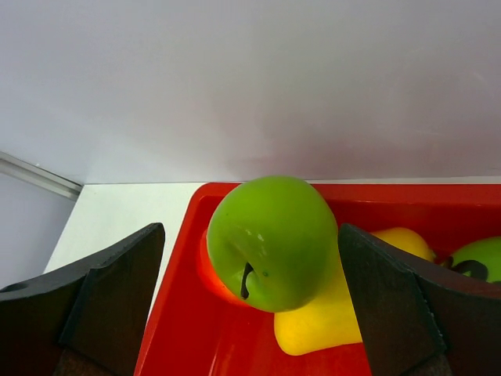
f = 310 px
### Side offset from my fingertips to the red tray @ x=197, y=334 (meters)? Answer in a sentence.
It's 0.048 m to the left.

### Identify whether the yellow fruit @ x=324, y=324 is left or right of the gripper in the image. Tell me briefly.
Easy: right.

### In this picture, the green apple @ x=272, y=233 is left of the gripper or right? Answer in a sentence.
For the green apple @ x=272, y=233, it's right.

